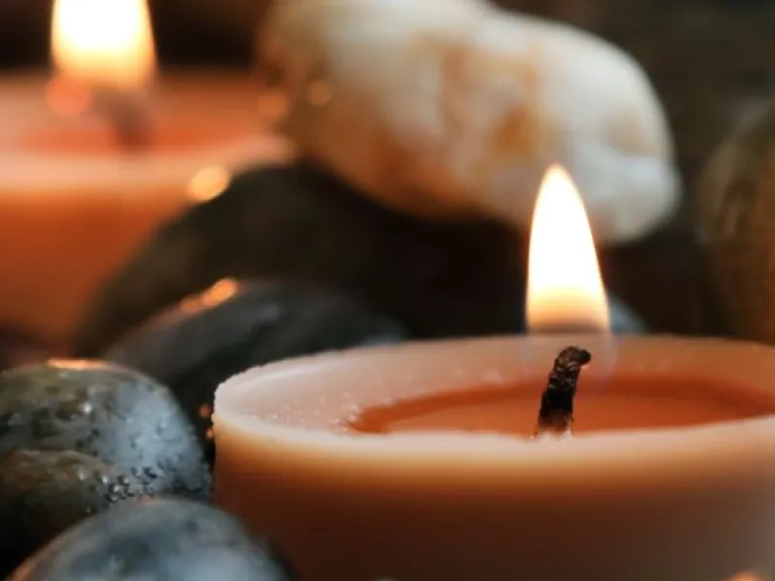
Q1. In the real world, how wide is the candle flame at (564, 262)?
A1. 4 mm

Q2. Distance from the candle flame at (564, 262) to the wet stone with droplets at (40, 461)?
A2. 34 mm

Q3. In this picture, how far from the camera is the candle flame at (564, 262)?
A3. 146 mm

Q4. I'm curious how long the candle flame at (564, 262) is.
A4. 11 mm

